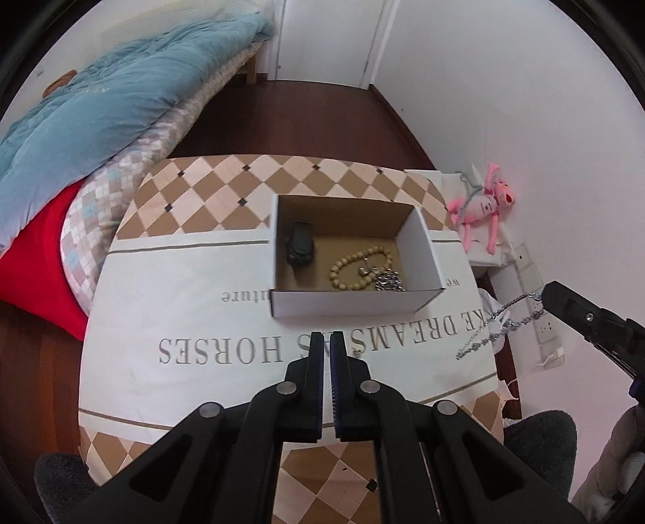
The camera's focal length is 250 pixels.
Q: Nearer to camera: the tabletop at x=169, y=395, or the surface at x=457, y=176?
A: The tabletop at x=169, y=395 is in front.
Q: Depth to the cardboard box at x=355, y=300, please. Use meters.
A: Looks like 0.238 meters.
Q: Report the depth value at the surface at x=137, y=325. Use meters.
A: Roughly 0.227 meters.
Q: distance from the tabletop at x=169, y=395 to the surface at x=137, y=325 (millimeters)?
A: Close to 93 millimeters.
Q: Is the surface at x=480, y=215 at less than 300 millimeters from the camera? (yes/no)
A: No
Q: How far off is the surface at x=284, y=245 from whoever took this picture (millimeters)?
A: Close to 310 millimeters.
